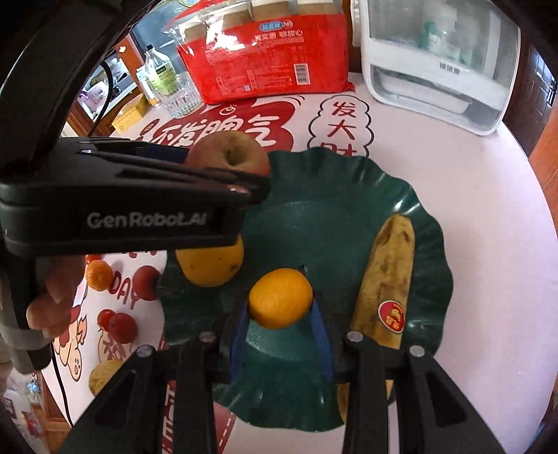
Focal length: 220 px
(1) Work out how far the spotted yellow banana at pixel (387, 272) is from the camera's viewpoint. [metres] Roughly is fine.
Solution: Approximately 0.12 metres
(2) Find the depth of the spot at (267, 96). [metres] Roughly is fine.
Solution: Approximately 0.32 metres
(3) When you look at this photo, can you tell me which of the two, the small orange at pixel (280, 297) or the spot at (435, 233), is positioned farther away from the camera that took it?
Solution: The spot at (435, 233)
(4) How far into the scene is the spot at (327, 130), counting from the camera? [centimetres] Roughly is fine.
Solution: Approximately 25 centimetres
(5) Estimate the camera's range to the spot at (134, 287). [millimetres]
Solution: Approximately 167 millimetres
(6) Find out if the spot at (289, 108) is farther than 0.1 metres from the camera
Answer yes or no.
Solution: Yes
